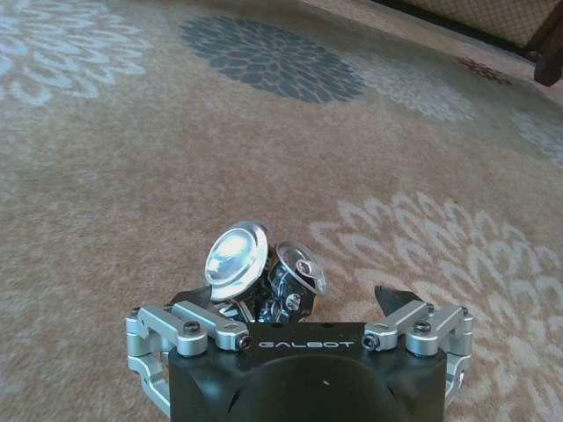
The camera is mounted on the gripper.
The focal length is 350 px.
### In this picture, how far from the camera is the patterned carpet at [132, 132], in m?
About 0.383 metres

### Now find how far the patterned carpet at [132, 132] is from the shiny silver-and-dark ball at [239, 257]. Use m.
About 0.236 metres

### The shiny silver-and-dark ball at [239, 257] is how far from the camera, in m?
About 0.232 metres

### which one is more distant the point at [403, 98] or the point at [318, 104]
The point at [403, 98]

### Along the optical axis, what's the offset from the point at [76, 382] to the point at [457, 41], in m?
About 1.246 metres

### I'd like the distance from the camera to the point at [413, 80]. Use m.
About 0.843 metres

### what is distance of the point at [509, 162] to the camera
Use m.
About 0.648 metres

### How far from the camera would you say the point at [18, 362] is, in m?
About 0.200 metres

